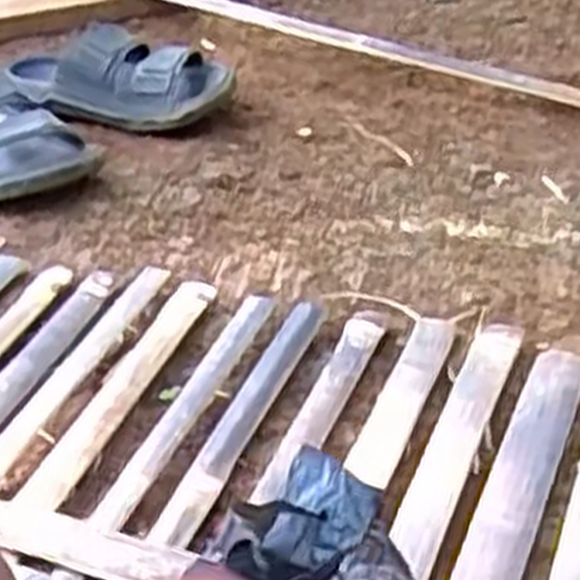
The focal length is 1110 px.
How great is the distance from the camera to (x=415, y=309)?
2.778 feet

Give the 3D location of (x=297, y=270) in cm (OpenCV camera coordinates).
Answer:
(0.6, -1.6, 90.9)

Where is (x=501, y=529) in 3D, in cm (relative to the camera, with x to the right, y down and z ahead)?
(12.3, 14.0, 65.0)

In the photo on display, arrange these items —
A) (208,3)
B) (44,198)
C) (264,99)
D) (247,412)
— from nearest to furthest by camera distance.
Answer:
(247,412) < (44,198) < (264,99) < (208,3)

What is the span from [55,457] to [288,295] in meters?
0.233

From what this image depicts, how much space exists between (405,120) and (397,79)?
86 millimetres

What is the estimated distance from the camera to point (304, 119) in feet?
3.751

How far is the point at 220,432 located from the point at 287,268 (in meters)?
0.209

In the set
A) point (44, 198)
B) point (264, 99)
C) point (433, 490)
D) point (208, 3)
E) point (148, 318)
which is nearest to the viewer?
point (433, 490)

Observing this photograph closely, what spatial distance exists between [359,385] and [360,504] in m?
0.305

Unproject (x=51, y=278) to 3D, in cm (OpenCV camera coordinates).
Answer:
(-20.0, -0.9, 93.3)

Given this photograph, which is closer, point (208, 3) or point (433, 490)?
point (433, 490)

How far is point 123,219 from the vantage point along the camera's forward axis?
100.9 centimetres

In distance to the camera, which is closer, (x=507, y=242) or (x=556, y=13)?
(x=507, y=242)

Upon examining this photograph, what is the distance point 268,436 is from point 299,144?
1.341 feet

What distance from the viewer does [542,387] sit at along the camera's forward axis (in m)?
0.752

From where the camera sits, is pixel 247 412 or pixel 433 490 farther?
pixel 247 412

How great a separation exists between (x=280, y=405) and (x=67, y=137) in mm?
430

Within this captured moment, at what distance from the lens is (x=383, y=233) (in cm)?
93.7

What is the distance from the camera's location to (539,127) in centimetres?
107.5

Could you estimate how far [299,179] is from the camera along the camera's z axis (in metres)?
1.034

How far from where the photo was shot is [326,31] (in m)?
1.254

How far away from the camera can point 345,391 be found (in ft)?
2.573
